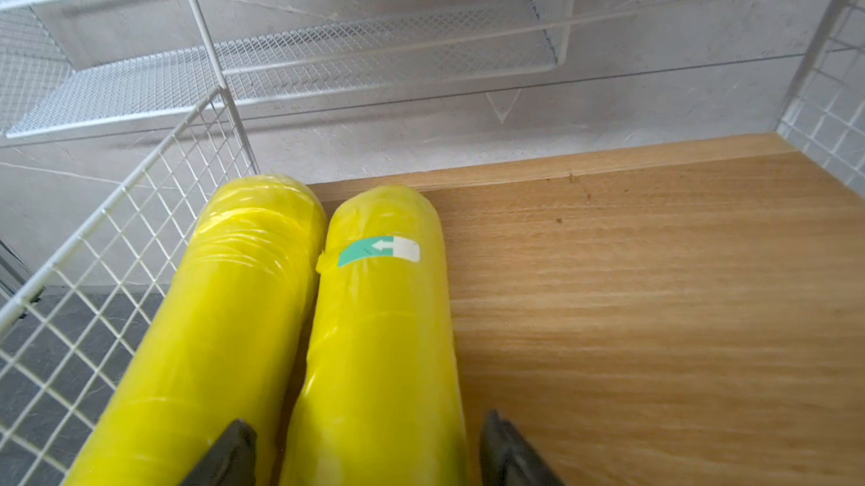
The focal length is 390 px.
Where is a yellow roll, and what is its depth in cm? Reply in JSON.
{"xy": [207, 373], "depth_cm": 10.7}
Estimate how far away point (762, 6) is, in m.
0.295
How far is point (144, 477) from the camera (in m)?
0.088
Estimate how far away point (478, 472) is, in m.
0.118
